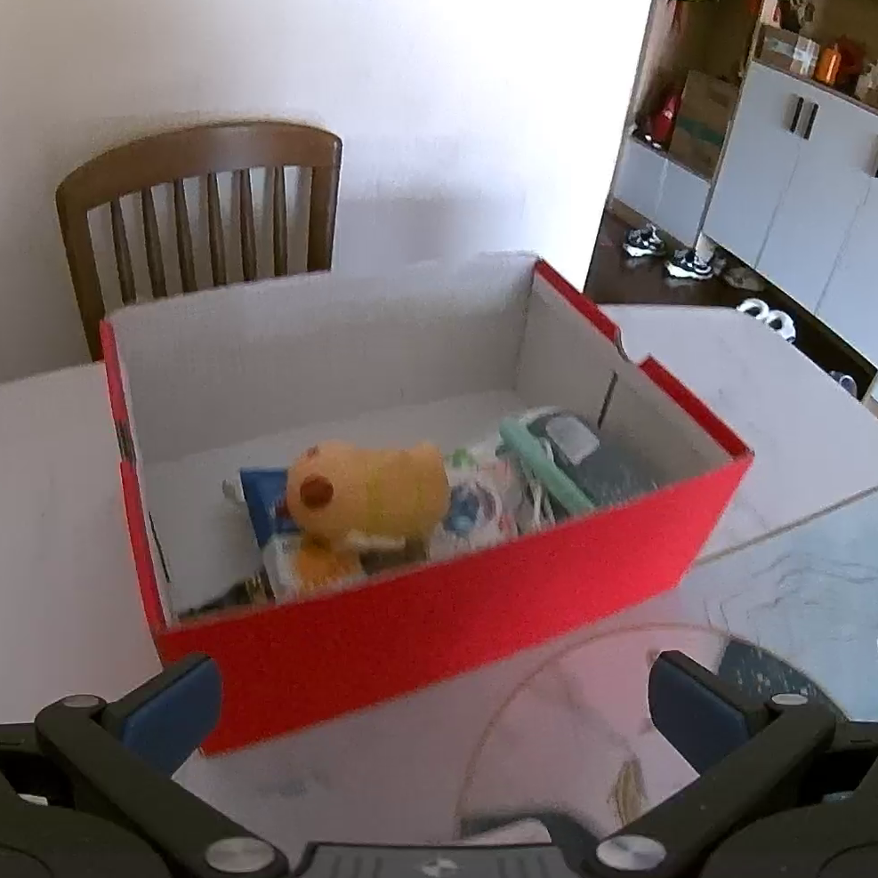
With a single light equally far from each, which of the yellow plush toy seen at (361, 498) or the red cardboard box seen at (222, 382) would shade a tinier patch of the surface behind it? the yellow plush toy
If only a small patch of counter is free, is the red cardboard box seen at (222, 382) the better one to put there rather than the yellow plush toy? no
